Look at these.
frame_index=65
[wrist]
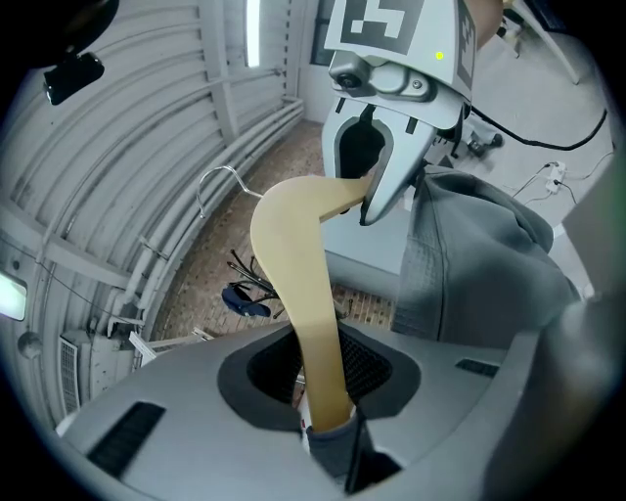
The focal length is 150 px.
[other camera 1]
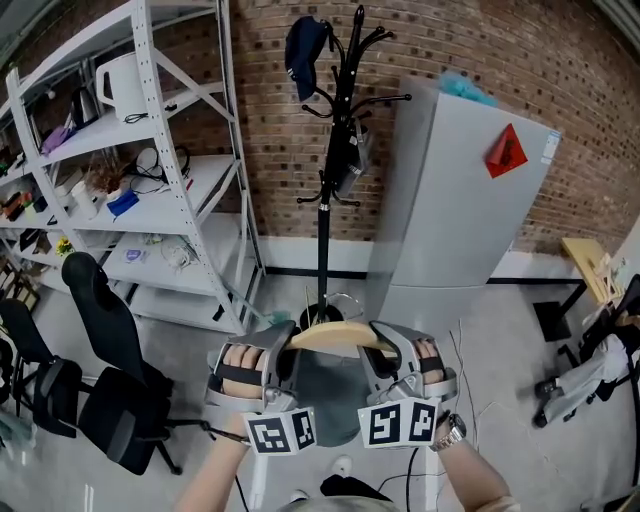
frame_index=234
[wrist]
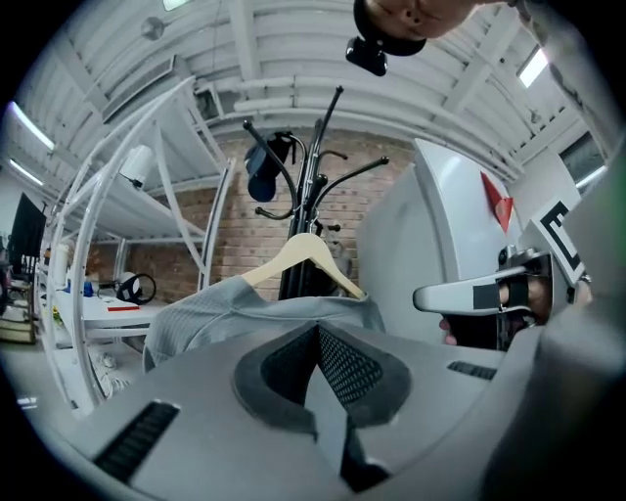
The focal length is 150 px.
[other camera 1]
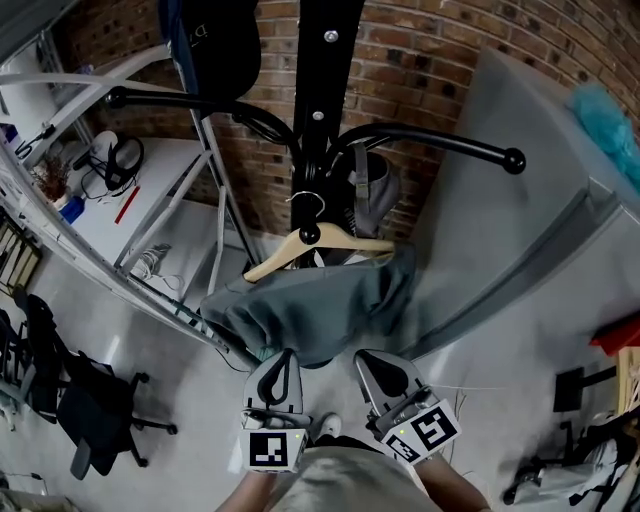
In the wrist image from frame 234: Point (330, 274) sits 0.281 m from the camera.
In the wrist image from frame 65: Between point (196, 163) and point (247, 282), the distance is 1.632 m.
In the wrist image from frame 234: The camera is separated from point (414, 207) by 0.322 m.
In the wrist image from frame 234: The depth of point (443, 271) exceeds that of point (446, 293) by 0.128 m.
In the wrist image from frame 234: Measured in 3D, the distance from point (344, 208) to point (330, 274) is 0.706 m.
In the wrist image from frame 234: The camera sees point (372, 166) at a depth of 0.314 m.
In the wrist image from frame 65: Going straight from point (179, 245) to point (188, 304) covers 0.543 m.
